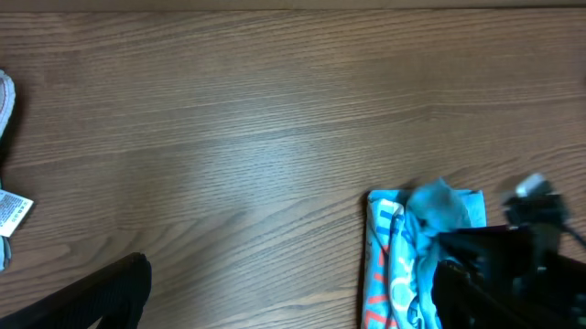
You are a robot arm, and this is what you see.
the white tag L/R ... left
depth at the white tag (cm) ... 28
